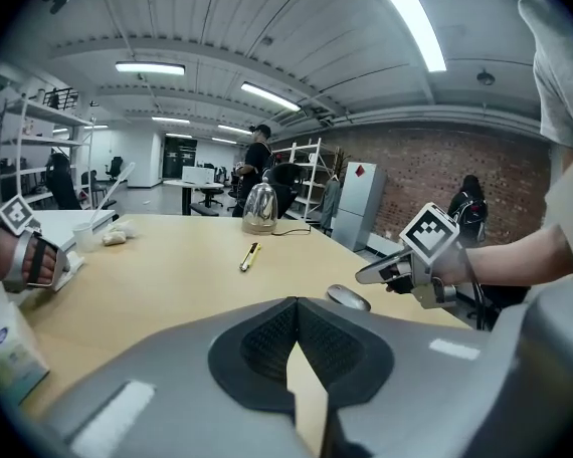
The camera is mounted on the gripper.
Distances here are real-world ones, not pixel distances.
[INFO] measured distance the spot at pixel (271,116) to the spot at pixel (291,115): 2.5 feet
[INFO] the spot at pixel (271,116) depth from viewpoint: 12.4 feet
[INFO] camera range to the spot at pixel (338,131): 10.1 feet
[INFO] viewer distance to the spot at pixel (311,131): 12.3 feet
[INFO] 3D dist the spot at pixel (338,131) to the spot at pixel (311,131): 3.1 feet
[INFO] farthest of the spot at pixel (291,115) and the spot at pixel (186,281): the spot at pixel (291,115)
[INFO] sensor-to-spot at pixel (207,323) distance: 0.2 feet
